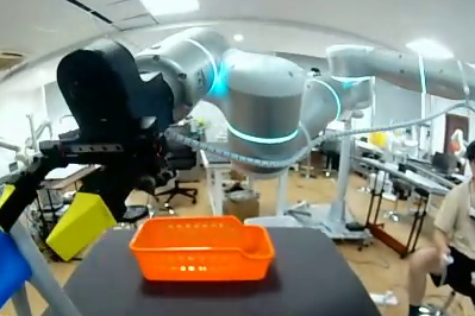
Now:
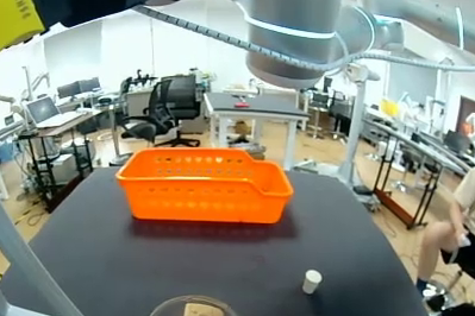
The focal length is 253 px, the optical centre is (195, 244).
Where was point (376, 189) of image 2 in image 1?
[369, 223]
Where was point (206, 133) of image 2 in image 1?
[203, 181]
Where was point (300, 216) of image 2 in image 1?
[282, 272]
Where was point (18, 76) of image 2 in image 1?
[22, 125]
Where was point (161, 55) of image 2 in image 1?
hidden
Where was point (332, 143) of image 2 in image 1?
[325, 181]
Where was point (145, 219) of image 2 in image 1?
[155, 280]
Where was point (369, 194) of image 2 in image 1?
[362, 229]
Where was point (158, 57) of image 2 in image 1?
hidden
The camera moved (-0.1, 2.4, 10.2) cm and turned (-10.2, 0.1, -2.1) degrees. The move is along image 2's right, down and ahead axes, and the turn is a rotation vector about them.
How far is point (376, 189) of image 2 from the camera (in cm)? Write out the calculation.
In image 1: (369, 223)
Lens distortion: too large to triangulate
Estimated depth ≈ 203.6 cm
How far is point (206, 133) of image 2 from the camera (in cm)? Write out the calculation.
In image 1: (203, 181)
Lens distortion: too large to triangulate
Estimated depth ≈ 357.9 cm
